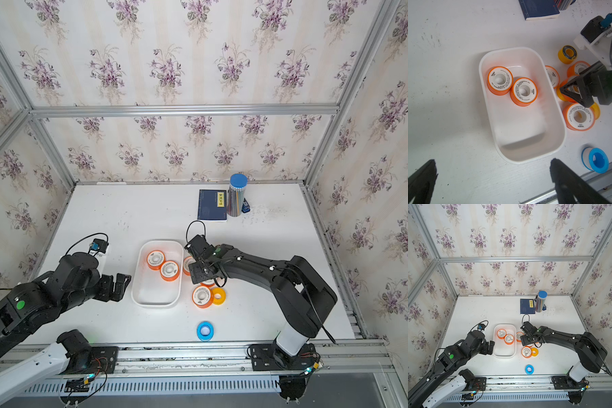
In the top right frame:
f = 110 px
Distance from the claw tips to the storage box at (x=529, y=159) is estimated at 15.7 cm.
